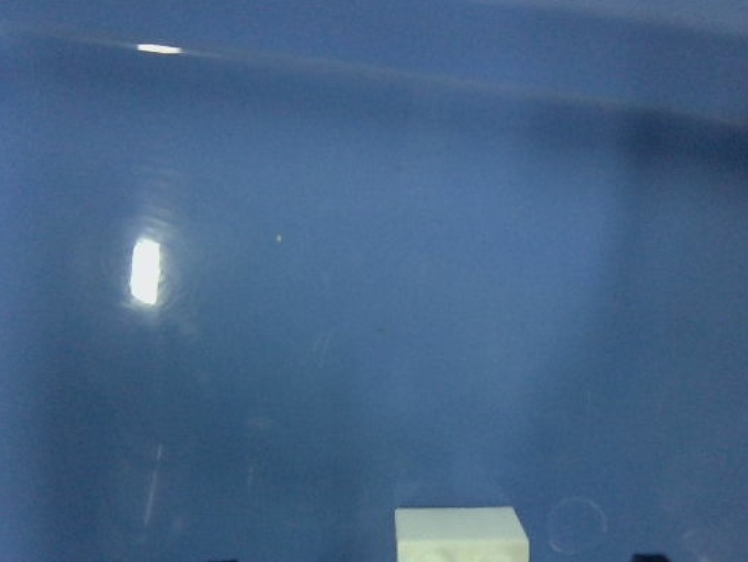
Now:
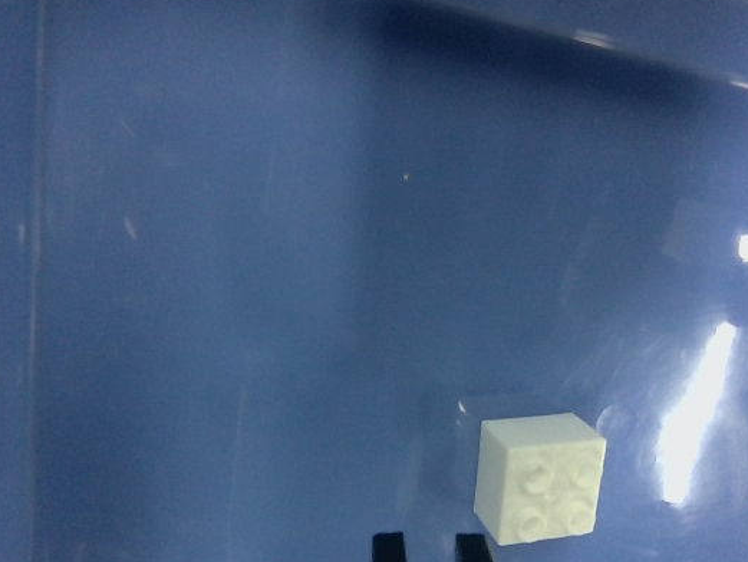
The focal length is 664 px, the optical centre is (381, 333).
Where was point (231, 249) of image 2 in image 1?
[106, 311]
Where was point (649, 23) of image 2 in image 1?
[548, 62]
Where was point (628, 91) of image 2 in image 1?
[536, 137]
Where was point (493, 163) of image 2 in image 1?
[380, 220]
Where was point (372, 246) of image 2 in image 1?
[251, 309]
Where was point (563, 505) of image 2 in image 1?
out of view
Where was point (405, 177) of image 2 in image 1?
[283, 237]
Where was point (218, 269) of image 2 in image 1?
[94, 330]
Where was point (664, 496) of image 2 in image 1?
out of view
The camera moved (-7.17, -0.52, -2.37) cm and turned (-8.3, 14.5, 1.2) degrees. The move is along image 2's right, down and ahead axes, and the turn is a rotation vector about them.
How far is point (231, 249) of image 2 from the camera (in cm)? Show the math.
Match in image 1: (106, 311)
Lens distortion: small
Without the rotation = (106, 311) rotated by (8.3, -14.5, -1.2) degrees = (-128, 210)
Disparity in x = -128 - 231 = -359 px
Pixels from centre = -128 - 381 = -509 px
Depth = (focal length * move right - pixels from centre * move ahead) / disparity = (664 * (-7.17) - (-509) * (-2.37)) / (-359) = (-4760.88 - 1206.33) / (-359) = -5967.21 / (-359) = 16.6 cm
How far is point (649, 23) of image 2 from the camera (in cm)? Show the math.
Match in image 1: (548, 62)
Lens distortion: small
Without the rotation = (548, 62) rotated by (8.3, -14.5, -1.2) degrees = (375, -50)
Disparity in x = 375 - 649 = -274 px
Pixels from centre = 375 - 381 = -6 px
Depth = (focal length * move right - pixels from centre * move ahead) / disparity = (664 * (-7.17) - (-6) * (-2.37)) / (-274) = (-4760.88 - 14.22) / (-274) = -4775.1 / (-274) = 17.4 cm
